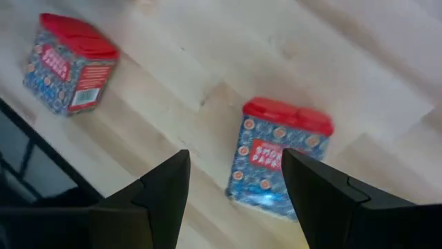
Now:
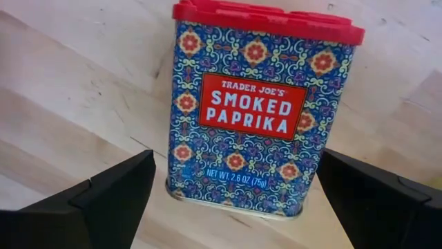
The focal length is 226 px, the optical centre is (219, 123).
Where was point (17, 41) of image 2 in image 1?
[132, 72]
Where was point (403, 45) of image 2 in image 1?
[346, 114]
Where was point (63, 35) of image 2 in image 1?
[157, 73]
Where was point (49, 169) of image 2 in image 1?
[125, 147]
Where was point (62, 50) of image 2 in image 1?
[154, 81]
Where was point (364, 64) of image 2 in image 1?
hidden
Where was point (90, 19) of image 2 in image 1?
[173, 68]
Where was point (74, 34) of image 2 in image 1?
[162, 74]
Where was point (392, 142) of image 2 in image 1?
hidden
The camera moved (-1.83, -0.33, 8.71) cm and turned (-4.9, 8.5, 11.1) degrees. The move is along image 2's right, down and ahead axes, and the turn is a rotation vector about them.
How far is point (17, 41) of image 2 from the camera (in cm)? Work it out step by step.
Same point in image 1: (132, 72)
Lens distortion: small
With the camera's turn undone = (132, 72) rotated by (4.9, -8.5, -11.1) degrees = (77, 70)
Disparity in x = 77 - 17 = 60 px
Pixels from centre = 77 - 219 = -142 px
Depth = (focal length · move right - pixels from centre · move ahead) / disparity = (226 · (-1.83) - (-142) · 8.71) / 60 = (-413.58 - (-1236.82)) / 60 = 823.24 / 60 = 13.7 cm
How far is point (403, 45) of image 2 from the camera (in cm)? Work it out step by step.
Same point in image 1: (346, 114)
Lens distortion: small
With the camera's turn undone = (346, 114) rotated by (4.9, -8.5, -11.1) degrees = (301, 76)
Disparity in x = 301 - 403 = -102 px
Pixels from centre = 301 - 219 = 82 px
Depth = (focal length · move right - pixels from centre · move ahead) / disparity = (226 · (-1.83) - 82 · 8.71) / (-102) = (-413.58 - 714.22) / (-102) = -1127.8 / (-102) = 11.1 cm
